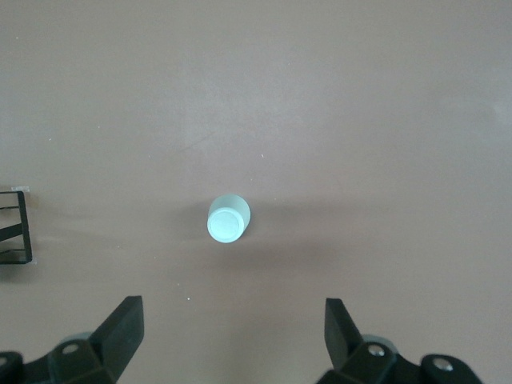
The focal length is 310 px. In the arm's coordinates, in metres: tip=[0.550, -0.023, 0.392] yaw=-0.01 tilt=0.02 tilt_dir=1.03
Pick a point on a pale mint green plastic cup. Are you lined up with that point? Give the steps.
Pale mint green plastic cup: at (230, 212)
Going straight down, the gripper lands at: (248, 204)
Offset right in the picture ≈ -0.026 m
Offset up in the picture ≈ -0.001 m
Picture right, in the arm's axes = (cos(yaw), sin(yaw)) = (cos(-0.01), sin(-0.01)) = (1.000, -0.010)
Picture up, in the arm's axes = (-sin(yaw), cos(yaw)) = (0.010, 1.000)
Move = offset right · picture right + offset up · picture up = -0.026 · (1.000, -0.010) + (-0.001) · (0.010, 1.000) = (-0.026, -0.001) m
New position = tip + move = (0.550, -0.023) + (-0.026, -0.001) = (0.524, -0.024) m
Distance to move = √((-0.026)² + (-0.001)²) = 0.026 m
Lined up (within 0.02 m)? 0.026 ≥ 0.02, so no
